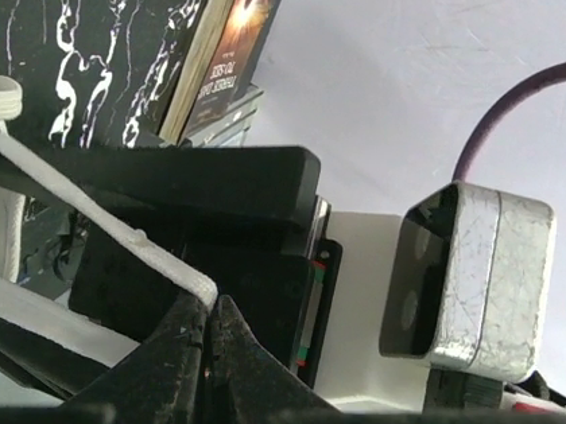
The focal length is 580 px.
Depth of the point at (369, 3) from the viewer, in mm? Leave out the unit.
685
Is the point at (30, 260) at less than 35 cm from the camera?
No.
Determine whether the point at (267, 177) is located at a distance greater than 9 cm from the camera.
Yes.
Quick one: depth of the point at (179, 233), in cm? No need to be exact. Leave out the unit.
19
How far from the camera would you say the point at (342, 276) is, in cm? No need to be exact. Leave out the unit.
18
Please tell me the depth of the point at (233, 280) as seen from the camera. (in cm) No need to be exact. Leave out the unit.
17
